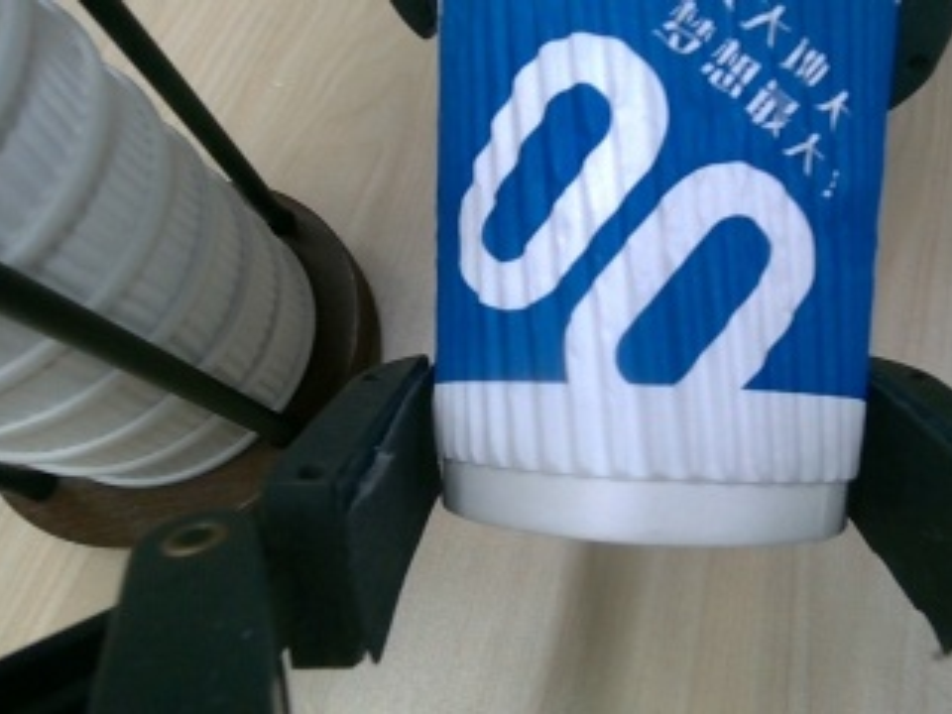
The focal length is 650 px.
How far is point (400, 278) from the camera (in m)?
0.193
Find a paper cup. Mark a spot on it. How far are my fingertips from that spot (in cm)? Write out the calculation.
Where the fingertips would meet: at (630, 400), depth ~ 11.4 cm
Paper cup: at (664, 132), depth ~ 6.0 cm
Ahead = object depth - fingertip depth = 6.0 - 11.4 = -5.4 cm
Right of the fingertips ~ -0.1 cm
Down from the fingertips ~ -2.8 cm
Straight-line distance = sqrt(ahead**2 + right**2 + down**2) = sqrt((-5.4)**2 + (-0.1)**2 + (-2.8)**2) = 6.1 cm
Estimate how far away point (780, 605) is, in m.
0.152
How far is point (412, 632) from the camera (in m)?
0.155
